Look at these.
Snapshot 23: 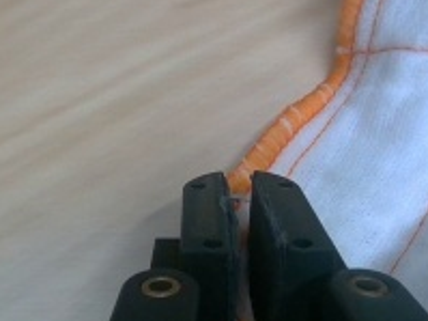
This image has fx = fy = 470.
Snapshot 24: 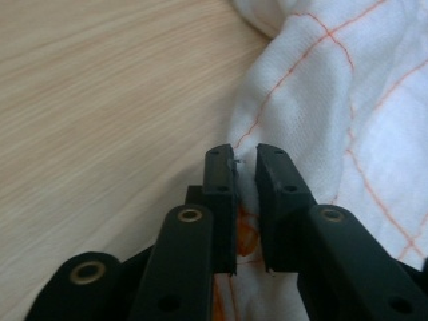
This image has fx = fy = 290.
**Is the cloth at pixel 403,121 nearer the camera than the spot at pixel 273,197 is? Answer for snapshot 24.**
no

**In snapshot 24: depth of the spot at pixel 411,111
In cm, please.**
14.0 centimetres or so.

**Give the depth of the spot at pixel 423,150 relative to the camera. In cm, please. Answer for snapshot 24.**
13.3 centimetres, roughly.

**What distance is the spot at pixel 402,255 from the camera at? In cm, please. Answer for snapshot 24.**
That's 11.0 centimetres.

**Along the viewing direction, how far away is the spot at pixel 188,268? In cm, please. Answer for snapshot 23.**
The depth is 7.4 centimetres.

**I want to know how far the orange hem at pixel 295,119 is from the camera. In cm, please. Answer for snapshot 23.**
Close to 11.5 centimetres.

